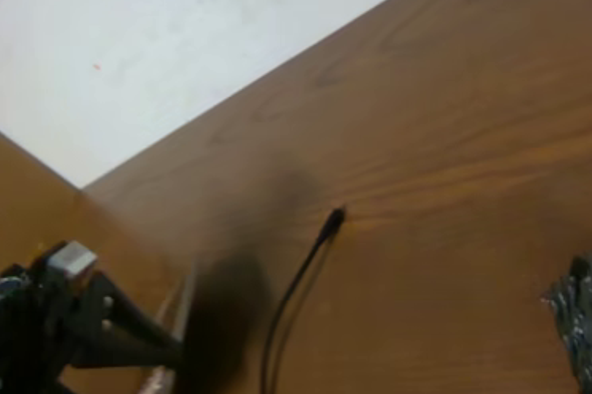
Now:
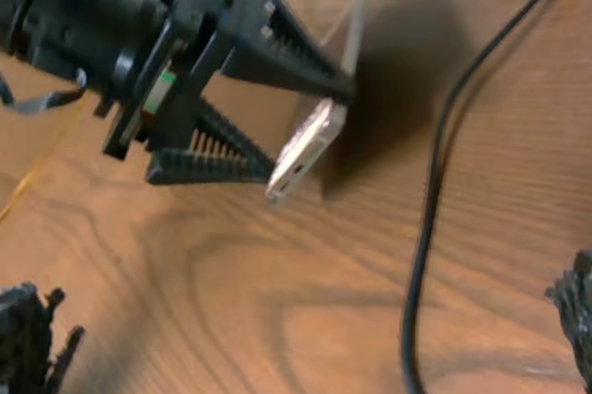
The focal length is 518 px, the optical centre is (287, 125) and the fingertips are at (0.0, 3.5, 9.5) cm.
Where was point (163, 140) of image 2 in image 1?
out of view
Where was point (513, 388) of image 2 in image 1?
out of view
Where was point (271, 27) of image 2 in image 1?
[110, 319]
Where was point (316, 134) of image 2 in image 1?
out of view
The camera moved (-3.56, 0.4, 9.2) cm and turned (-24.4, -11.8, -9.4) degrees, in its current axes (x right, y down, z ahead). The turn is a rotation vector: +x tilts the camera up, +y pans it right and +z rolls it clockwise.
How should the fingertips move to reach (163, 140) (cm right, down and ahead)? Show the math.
In image 1: out of view, so can't triangulate
Depth ~ 28.0 cm
Right of the camera = (x - centre x) * depth / focal length = (163 - 287) * 28.0 / 518 = -6.7 cm
Down from the camera = (y - centre y) * depth / focal length = (140 - 125) * 28.0 / 518 = 0.8 cm
Offset = (right, down, depth) - fingertips = (-6.7, 0.8, 28.0) - (0.0, 3.5, 9.5) = (-6.7, -2.7, 18.5) cm
Between the fingers? no
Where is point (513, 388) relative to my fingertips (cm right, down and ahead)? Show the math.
In image 1: out of view, so can't triangulate
Depth ~ 18.6 cm
Right of the camera ~ 8.2 cm
Down from the camera ~ 9.6 cm
Offset = (right, down, depth) - fingertips = (8.2, 9.6, 18.6) - (0.0, 3.5, 9.5) = (8.2, 6.1, 9.1) cm
Between the fingers? no
